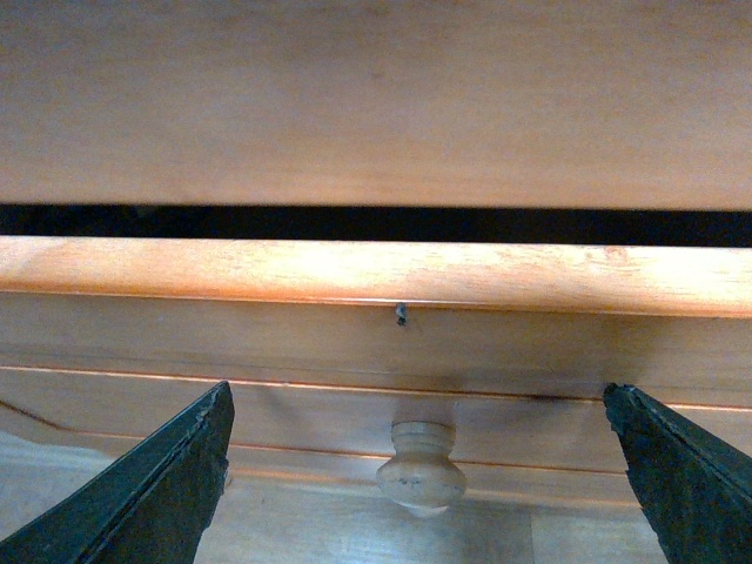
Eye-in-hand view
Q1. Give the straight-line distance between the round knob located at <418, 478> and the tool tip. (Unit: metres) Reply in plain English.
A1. The gap between the jaw tips and the round knob located at <418, 478> is about 0.029 m.

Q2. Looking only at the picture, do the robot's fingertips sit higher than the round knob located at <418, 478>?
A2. Yes.

